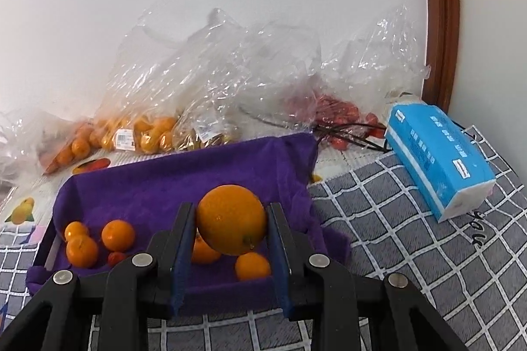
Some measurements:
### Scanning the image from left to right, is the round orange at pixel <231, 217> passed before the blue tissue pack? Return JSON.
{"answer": "yes"}

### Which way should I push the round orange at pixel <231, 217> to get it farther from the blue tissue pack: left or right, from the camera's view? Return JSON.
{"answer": "left"}

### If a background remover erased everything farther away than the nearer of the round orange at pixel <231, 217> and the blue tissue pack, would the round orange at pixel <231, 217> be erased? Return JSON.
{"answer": "no"}

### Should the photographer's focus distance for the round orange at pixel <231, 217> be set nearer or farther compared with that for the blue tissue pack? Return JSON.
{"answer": "nearer"}

